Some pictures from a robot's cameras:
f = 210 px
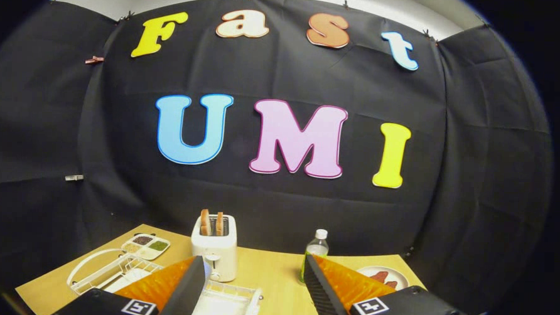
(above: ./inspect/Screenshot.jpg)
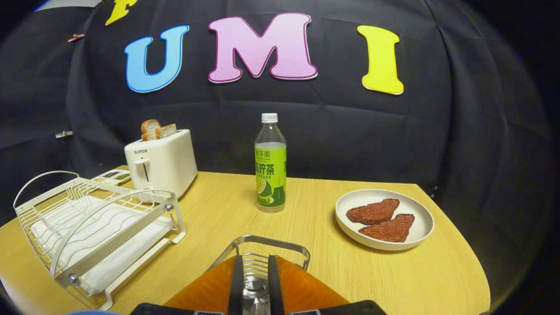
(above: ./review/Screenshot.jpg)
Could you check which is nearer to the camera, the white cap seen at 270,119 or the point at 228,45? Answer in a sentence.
Comparing the white cap seen at 270,119 and the point at 228,45, the smaller distance from the camera belongs to the white cap seen at 270,119.
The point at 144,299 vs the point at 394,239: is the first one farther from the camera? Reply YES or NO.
NO
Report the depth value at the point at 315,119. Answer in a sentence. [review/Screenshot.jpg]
The estimated depth of the point at 315,119 from the camera is 0.639 m.
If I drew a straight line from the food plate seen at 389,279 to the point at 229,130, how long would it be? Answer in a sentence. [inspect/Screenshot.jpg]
A string stretched from the food plate seen at 389,279 to the point at 229,130 would measure 0.834 m.
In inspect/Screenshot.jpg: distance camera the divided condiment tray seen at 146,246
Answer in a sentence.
Looking through the camera, the divided condiment tray seen at 146,246 is about 0.538 m away.
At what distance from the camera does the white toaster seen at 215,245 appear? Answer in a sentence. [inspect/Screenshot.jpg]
The white toaster seen at 215,245 has a depth from the camera of 0.443 m.
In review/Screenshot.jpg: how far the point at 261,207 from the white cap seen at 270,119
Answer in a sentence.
The estimated distance from the white cap seen at 270,119 to the point at 261,207 is 0.204 m.
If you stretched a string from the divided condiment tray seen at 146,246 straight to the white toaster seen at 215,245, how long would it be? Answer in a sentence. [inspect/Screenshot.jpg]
The real-world distance between the divided condiment tray seen at 146,246 and the white toaster seen at 215,245 is approximately 0.333 m.
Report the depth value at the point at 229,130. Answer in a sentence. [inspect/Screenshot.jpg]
The point at 229,130 lies at roughly 0.735 m from the camera.
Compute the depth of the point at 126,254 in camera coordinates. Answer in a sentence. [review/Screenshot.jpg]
From the look of it, the point at 126,254 is 0.224 m from the camera.
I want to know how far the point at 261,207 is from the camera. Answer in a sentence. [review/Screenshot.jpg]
The image puts the point at 261,207 at a depth of 0.409 m.
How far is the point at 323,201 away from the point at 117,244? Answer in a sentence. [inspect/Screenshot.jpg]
A straight line from the point at 323,201 to the point at 117,244 would be 0.819 m long.
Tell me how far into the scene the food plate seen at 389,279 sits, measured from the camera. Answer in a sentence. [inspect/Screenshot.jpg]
The food plate seen at 389,279 is at a depth of 0.493 m.
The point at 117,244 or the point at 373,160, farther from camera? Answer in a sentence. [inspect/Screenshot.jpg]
Of the point at 117,244 and the point at 373,160, the camera is farther from the point at 373,160.
